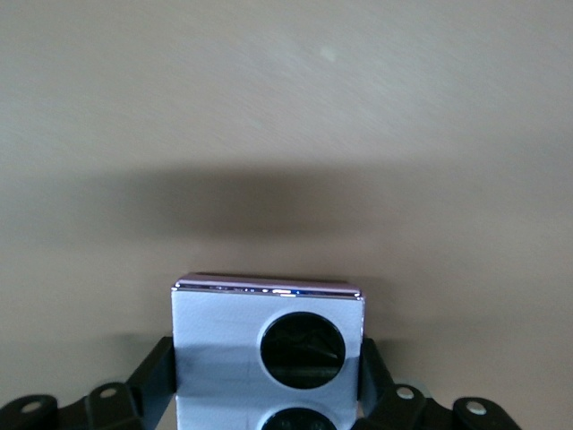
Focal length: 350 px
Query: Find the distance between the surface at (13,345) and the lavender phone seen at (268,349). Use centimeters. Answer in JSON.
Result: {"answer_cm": 11.4}
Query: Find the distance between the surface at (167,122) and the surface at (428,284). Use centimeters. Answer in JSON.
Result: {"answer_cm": 11.9}
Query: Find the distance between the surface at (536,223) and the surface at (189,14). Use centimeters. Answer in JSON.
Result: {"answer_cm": 15.0}
